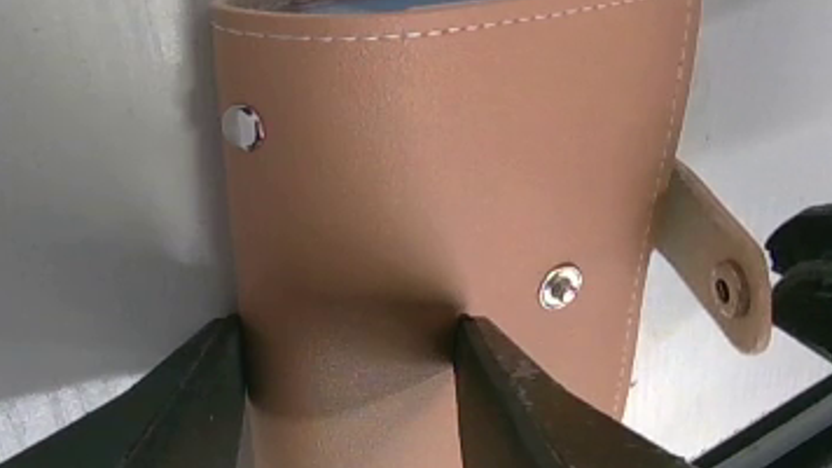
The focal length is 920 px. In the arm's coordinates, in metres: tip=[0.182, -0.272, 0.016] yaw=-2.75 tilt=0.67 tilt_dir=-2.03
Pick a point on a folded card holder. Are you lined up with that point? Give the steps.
Folded card holder: pixel (454, 171)
Spot straight below the gripper: (344, 335)
Offset right in the picture ~ 0.014 m
Offset up in the picture ~ 0.030 m
Picture right, in the arm's axes = (cos(yaw), sin(yaw)) = (cos(-2.75), sin(-2.75)) = (-0.924, -0.382)
Picture up, in the arm's axes = (-sin(yaw), cos(yaw)) = (0.382, -0.924)
Move = offset right * picture right + offset up * picture up = 0.014 * (-0.924, -0.382) + 0.030 * (0.382, -0.924) = (-0.001, -0.033) m
New position = tip + move = (0.182, -0.272) + (-0.001, -0.033) = (0.181, -0.305) m
Distance to move = sqrt((-0.001)**2 + (-0.033)**2) = 0.033 m
Lined up (within 0.02 m)? 0.033 >= 0.02, so no
